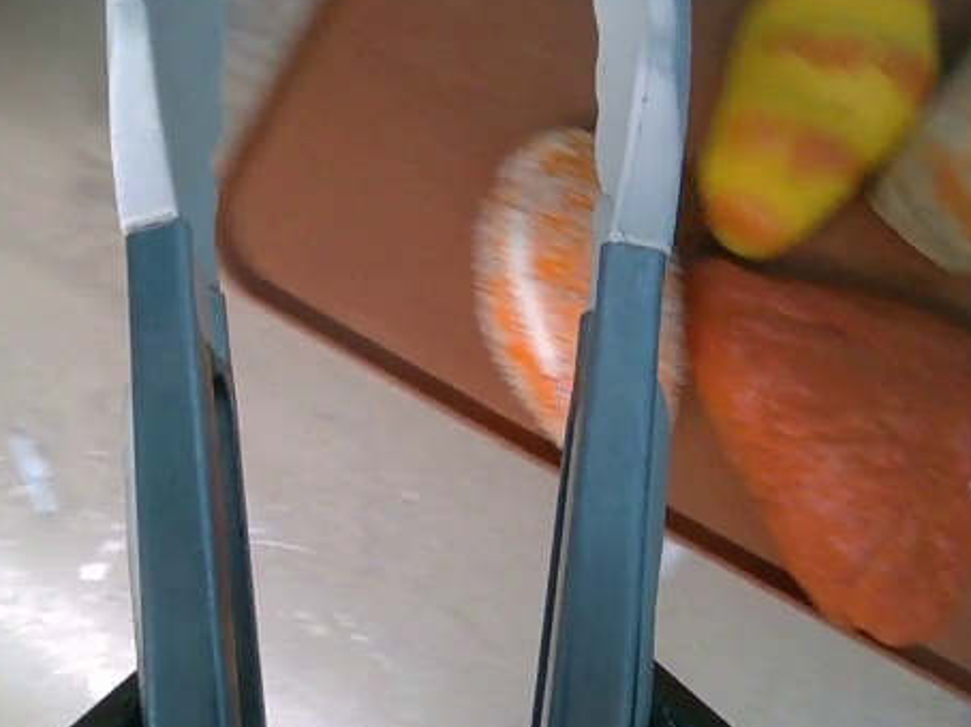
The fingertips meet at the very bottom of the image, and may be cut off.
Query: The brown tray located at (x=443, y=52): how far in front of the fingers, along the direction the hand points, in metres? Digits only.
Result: 0.265
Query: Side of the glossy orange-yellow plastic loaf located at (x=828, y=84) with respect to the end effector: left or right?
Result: right
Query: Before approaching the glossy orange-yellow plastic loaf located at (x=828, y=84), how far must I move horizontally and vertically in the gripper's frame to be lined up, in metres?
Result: 0.135 right / 0.043 up
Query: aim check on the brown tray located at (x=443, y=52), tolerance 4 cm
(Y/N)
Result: N
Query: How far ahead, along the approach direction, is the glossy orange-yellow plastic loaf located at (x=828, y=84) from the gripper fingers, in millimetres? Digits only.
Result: 212
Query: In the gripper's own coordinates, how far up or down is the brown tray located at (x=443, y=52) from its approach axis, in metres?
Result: 0.048 up
